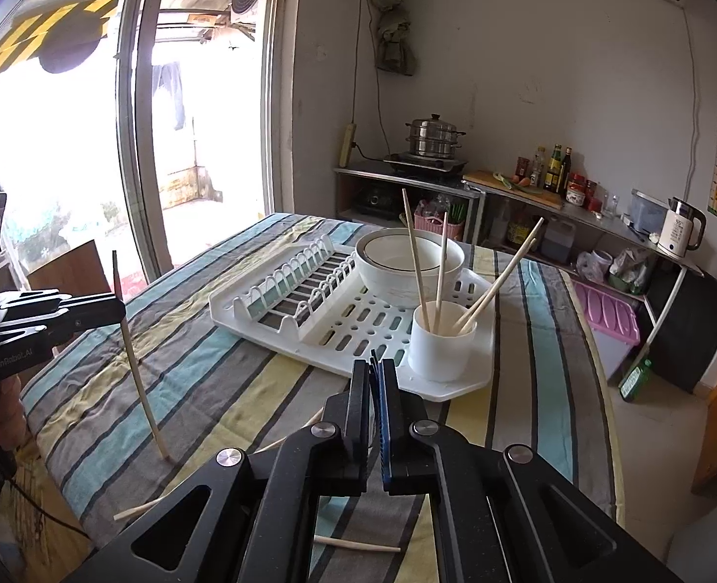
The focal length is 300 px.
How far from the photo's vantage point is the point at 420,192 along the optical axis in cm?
144.1

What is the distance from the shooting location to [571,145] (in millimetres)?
1124

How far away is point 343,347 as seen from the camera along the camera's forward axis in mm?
353

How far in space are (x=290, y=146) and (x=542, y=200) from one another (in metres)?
1.078

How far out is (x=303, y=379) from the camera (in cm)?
31.6

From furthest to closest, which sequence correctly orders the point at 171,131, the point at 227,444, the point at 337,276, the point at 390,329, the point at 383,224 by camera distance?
the point at 171,131 > the point at 383,224 > the point at 337,276 > the point at 390,329 > the point at 227,444

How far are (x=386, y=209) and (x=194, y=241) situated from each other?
177.0 centimetres

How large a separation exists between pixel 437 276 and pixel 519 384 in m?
0.167

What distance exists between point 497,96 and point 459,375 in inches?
62.81

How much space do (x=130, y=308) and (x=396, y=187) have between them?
4.475 feet

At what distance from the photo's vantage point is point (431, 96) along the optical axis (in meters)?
1.430

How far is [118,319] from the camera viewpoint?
0.159 meters

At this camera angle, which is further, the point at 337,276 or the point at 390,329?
the point at 337,276

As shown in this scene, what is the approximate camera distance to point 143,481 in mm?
185

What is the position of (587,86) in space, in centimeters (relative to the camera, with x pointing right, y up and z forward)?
(114.4, 104.6, 91.9)

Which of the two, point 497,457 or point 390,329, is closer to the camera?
point 497,457

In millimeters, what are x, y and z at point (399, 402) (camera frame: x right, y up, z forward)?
(13, -35, 92)

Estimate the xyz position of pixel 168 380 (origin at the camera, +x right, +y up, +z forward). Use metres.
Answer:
(-0.225, -0.104, 0.294)

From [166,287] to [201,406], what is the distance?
0.291m

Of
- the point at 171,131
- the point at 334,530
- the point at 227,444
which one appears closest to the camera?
the point at 334,530

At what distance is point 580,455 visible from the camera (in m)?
0.215

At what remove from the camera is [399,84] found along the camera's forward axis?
1.473 m

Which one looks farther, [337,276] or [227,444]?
[337,276]
